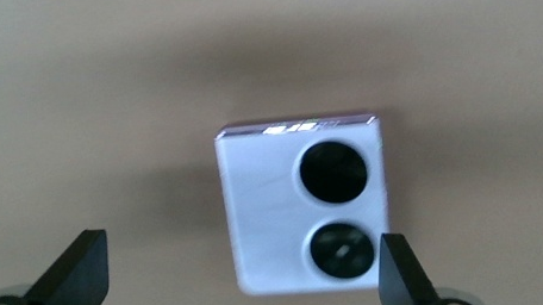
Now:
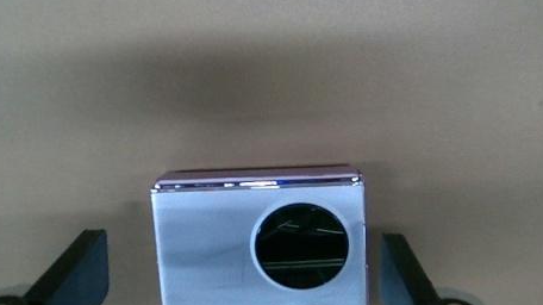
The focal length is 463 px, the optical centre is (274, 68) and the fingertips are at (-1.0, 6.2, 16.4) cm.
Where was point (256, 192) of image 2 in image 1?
[296, 134]
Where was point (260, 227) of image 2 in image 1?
[301, 160]
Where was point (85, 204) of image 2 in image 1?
[165, 153]
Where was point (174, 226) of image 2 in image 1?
[235, 164]
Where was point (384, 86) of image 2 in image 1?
[391, 47]
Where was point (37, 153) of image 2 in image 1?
[126, 117]
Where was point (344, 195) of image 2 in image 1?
[363, 133]
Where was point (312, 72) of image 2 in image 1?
[334, 39]
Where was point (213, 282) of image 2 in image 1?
[268, 203]
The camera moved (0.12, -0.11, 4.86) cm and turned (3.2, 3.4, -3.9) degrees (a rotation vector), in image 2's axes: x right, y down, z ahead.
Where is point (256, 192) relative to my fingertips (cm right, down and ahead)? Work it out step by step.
Match in image 1: (296, 134)
Lens distortion: small
Without the rotation = (296, 134) rotated by (-3.2, -3.4, 3.9) degrees = (263, 161)
Disparity in y = 161 - 192 = -31 px
Pixels from centre = 161 - 68 = 93 px
Depth = (focal length · move down - pixels from centre · move ahead) / disparity = (463 · (-0.11) - 93 · 4.86) / (-31) = (-50.93 - 451.98) / (-31) = -502.91 / (-31) = 16.2 cm
Right of the camera = (x - centre x) · depth / focal length = (256 - 274) · 16.2 / 463 = -0.6 cm
Down from the camera = (y - centre y) · depth / focal length = (192 - 68) · 16.2 / 463 = 4.3 cm
From the fingertips = (right, down, depth) - fingertips = (-0.6, 4.3, 16.2) - (-1.0, 6.2, 16.4) = (0.4, -1.9, -0.2) cm
Would closing now pinch that exact spot? no
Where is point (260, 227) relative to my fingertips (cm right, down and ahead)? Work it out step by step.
Match in image 1: (301, 160)
Lens distortion: small
Without the rotation = (301, 160) rotated by (-3.2, -3.4, 3.9) degrees = (266, 188)
Disparity in y = 188 - 227 = -39 px
Pixels from centre = 188 - 68 = 120 px
Depth = (focal length · move down - pixels from centre · move ahead) / disparity = (463 · (-0.11) - 120 · 4.86) / (-39) = (-50.93 - 583.2) / (-39) = -634.13 / (-39) = 16.3 cm
Right of the camera = (x - centre x) · depth / focal length = (260 - 274) · 16.3 / 463 = -0.5 cm
Down from the camera = (y - centre y) · depth / focal length = (227 - 68) · 16.3 / 463 = 5.6 cm
From the fingertips = (right, down, depth) - fingertips = (-0.5, 5.6, 16.3) - (-1.0, 6.2, 16.4) = (0.5, -0.6, -0.1) cm
Would closing now pinch that exact spot? yes
